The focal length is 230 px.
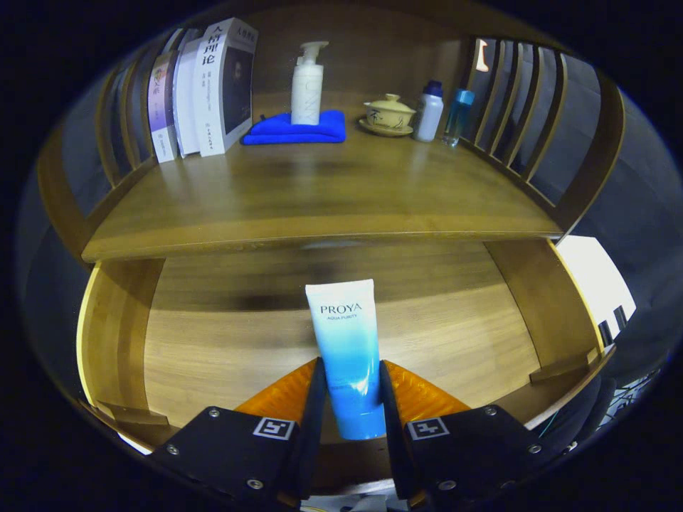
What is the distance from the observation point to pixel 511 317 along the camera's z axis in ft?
0.782

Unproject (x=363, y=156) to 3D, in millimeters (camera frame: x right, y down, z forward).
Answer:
(24, -134, 251)

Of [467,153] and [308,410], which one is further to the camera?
[467,153]

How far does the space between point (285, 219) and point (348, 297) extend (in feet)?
0.273

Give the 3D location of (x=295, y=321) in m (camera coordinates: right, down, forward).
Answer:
(-0.048, 0.077, 0.227)

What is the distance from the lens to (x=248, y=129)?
33.2 cm

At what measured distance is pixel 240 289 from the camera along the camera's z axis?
9.76 inches

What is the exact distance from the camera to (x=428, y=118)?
11.41 inches

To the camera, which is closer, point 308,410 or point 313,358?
point 308,410

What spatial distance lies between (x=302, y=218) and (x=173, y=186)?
16.9cm

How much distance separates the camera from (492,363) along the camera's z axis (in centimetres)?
19.7

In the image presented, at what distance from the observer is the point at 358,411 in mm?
107

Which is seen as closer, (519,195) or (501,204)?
(501,204)

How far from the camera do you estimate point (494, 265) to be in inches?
11.78

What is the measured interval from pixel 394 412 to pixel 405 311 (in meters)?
0.174

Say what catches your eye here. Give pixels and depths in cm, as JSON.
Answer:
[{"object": "open drawer", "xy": [210, 348], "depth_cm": 19.5}, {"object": "countertop", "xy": [316, 192], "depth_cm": 18.9}, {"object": "blue cloth", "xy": [295, 129], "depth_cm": 26.2}, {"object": "blue tube", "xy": [347, 355], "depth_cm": 11.9}]

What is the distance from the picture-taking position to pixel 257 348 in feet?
0.668

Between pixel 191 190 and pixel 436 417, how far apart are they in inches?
10.50
